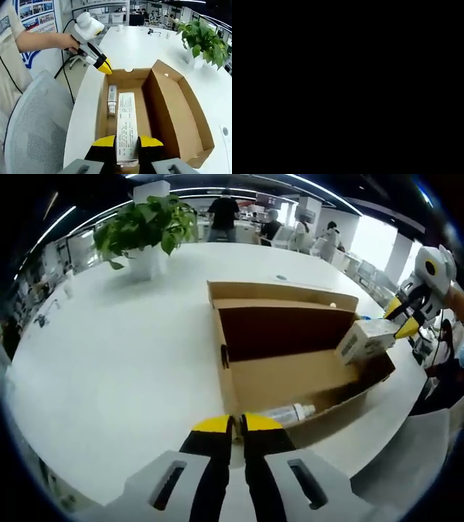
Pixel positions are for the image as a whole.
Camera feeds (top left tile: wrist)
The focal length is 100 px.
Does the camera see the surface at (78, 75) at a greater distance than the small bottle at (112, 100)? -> yes
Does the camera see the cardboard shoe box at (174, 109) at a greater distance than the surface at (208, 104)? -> no
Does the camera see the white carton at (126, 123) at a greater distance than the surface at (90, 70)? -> no
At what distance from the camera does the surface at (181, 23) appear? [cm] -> approximately 40.4 centimeters
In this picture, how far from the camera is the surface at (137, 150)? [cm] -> approximately 9.4 centimeters
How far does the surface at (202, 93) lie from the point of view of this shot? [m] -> approximately 0.321 meters
